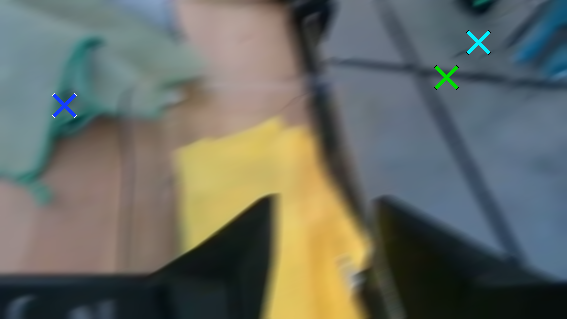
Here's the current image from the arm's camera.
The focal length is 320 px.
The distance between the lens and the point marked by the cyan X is 248.9 cm.
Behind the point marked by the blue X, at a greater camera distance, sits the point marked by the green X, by 182.2 cm.
